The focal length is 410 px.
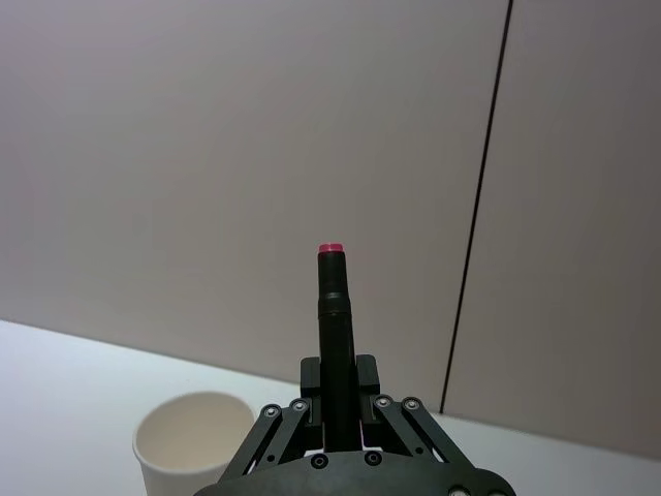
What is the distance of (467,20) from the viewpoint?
38.5cm

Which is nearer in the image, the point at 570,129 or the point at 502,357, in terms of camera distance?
the point at 570,129

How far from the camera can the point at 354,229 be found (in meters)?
0.49

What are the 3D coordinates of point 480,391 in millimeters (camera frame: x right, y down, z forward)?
(193, 180, 511)

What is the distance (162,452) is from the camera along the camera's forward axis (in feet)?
1.05

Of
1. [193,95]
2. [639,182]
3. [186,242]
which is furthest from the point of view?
[186,242]

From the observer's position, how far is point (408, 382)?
53.5 centimetres

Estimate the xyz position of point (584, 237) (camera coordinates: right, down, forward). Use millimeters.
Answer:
(267, -12, 421)

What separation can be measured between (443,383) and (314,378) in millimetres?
421

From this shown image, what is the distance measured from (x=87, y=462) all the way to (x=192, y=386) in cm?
13.9

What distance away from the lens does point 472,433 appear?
0.47 metres

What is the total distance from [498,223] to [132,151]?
461 millimetres

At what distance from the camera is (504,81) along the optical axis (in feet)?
1.29

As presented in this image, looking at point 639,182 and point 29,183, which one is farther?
point 29,183

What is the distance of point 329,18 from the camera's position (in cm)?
41.7

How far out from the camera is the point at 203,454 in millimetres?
354

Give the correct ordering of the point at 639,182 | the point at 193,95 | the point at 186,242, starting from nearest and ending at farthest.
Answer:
the point at 639,182 → the point at 193,95 → the point at 186,242

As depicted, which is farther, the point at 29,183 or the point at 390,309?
the point at 29,183

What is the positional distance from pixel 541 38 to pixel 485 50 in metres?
0.05

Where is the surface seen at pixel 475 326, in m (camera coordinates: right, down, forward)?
(0.177, 0.093, 0.486)

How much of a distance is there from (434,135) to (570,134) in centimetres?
13.0

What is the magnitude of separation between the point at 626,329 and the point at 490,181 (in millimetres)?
223

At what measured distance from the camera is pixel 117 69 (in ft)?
1.63
